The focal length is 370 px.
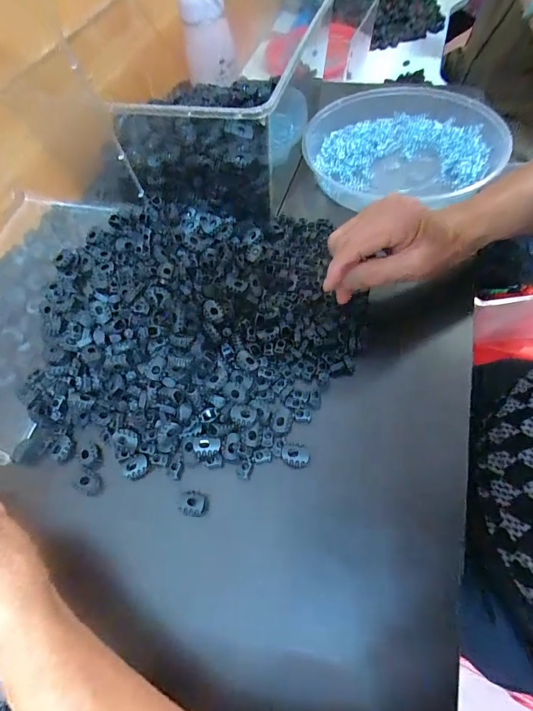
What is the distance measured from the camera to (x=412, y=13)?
975 millimetres

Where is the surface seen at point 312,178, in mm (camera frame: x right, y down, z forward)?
(58, -224, 472)

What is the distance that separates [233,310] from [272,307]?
4.0cm

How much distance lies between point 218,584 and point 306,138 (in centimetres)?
52.0

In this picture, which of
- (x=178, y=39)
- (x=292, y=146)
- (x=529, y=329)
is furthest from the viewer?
(x=529, y=329)

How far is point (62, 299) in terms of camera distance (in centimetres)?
35.8

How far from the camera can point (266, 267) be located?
1.232 ft

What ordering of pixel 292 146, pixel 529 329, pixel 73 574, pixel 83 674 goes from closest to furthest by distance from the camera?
1. pixel 83 674
2. pixel 73 574
3. pixel 292 146
4. pixel 529 329

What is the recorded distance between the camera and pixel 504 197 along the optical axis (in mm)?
320

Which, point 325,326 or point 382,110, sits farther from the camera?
point 382,110

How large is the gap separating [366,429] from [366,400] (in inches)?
1.06

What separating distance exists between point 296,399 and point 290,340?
0.057m

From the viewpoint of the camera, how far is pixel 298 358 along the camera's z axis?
1.108 feet

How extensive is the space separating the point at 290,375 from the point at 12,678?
0.828ft

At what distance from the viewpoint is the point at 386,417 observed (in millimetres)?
345

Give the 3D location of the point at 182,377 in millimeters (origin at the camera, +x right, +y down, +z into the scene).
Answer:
(-70, 18, 314)

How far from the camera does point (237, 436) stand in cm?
30.2

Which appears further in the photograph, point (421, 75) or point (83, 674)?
point (421, 75)

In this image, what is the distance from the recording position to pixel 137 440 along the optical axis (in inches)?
11.90

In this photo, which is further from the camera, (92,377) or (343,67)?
(343,67)

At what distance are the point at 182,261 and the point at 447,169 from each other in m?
0.347

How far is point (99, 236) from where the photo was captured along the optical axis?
0.395 metres

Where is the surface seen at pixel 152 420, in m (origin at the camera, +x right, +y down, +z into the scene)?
(-0.096, 0.055, 0.313)
